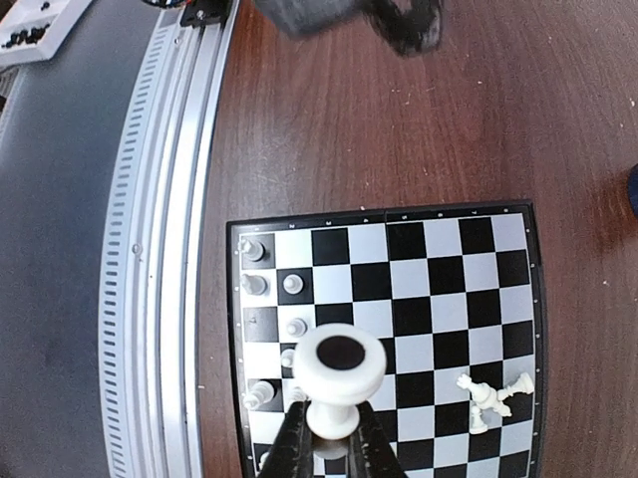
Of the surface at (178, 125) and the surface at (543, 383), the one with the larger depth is the surface at (178, 125).
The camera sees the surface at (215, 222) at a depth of 13 in.
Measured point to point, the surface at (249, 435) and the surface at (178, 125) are 13 in apart.
